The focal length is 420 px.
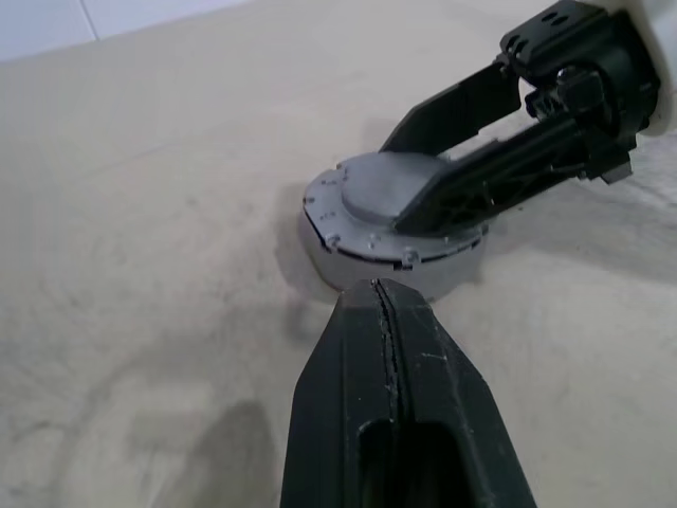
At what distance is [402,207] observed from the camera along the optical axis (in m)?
0.172

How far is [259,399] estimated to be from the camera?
5.97 inches

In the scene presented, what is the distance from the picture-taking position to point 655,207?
21.9 centimetres

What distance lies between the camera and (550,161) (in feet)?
0.465

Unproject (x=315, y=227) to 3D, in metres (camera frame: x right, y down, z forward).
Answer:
(-0.010, -0.013, 0.184)

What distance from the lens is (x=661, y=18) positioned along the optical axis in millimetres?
125

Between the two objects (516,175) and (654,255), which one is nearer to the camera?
(516,175)

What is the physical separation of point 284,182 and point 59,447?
0.549 feet

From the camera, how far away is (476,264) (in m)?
0.178

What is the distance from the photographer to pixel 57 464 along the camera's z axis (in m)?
0.140

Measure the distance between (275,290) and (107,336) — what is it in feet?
0.244

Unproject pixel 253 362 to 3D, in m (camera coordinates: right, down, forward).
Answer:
(-0.033, 0.042, 0.163)

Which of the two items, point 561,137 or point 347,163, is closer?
point 561,137

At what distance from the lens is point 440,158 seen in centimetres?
20.7

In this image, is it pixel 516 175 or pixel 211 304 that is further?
pixel 211 304

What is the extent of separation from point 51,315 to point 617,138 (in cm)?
24.1

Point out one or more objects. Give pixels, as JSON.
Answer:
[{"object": "motor housing", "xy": [394, 272]}]

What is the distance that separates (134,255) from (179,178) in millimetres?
69
